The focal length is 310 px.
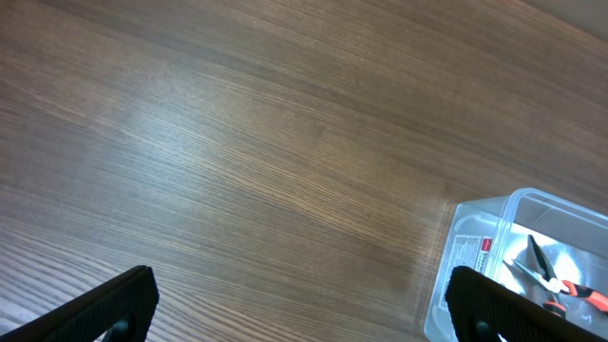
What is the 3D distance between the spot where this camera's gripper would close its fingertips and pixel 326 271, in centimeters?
25.8

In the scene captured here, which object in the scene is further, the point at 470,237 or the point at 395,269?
the point at 395,269

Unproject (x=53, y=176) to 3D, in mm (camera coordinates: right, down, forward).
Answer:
(-259, 4, 315)

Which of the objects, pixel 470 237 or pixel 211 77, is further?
pixel 211 77

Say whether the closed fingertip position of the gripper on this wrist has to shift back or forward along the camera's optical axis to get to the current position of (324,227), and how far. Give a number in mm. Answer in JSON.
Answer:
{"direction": "forward", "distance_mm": 251}

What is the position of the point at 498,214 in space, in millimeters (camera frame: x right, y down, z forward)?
(179, 39, 283)

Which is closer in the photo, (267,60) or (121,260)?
(121,260)

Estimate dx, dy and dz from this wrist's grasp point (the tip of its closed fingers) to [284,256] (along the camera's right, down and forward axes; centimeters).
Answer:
(-2.1, 5.9, 24.1)

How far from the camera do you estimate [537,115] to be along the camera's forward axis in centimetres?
40.3

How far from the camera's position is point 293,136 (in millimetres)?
355

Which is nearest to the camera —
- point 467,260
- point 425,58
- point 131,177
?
point 467,260

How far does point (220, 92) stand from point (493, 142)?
341mm

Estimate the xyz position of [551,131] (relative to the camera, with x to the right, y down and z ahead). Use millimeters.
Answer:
(325, -54, 403)

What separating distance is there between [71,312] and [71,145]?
1.076ft

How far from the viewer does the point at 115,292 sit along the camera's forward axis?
0.08m

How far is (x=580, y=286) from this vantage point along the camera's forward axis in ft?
1.20

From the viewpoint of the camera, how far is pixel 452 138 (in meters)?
0.38

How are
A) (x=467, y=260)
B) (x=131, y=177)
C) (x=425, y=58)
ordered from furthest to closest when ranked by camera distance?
(x=425, y=58) → (x=131, y=177) → (x=467, y=260)

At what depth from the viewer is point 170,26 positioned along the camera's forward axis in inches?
13.87

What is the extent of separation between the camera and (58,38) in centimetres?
33.3

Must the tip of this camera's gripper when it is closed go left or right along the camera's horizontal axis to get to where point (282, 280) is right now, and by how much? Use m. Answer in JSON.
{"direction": "left", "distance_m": 0.023}

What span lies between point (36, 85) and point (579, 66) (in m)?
0.68

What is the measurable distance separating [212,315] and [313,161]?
196mm

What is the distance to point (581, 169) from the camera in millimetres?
402

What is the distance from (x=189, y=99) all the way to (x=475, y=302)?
1.104 feet

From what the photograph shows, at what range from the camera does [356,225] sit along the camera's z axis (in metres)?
0.35

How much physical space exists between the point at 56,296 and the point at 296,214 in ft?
0.83
